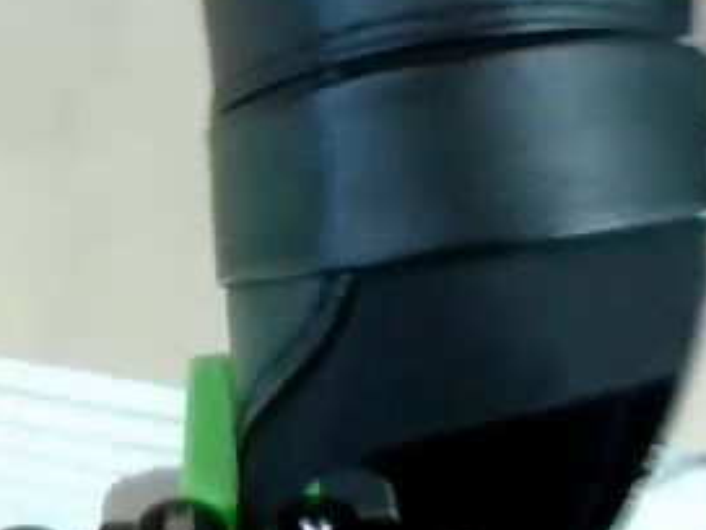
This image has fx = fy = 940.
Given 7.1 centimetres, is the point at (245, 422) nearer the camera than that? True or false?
False.
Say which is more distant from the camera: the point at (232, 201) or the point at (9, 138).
The point at (9, 138).
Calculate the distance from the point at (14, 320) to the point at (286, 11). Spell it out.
Twenty-nine centimetres.
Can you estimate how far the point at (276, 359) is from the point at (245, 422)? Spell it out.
One centimetre.
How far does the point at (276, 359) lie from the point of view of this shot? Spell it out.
Eleven centimetres.
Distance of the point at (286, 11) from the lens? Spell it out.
Ten centimetres.
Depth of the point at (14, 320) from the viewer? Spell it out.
Thirty-five centimetres.
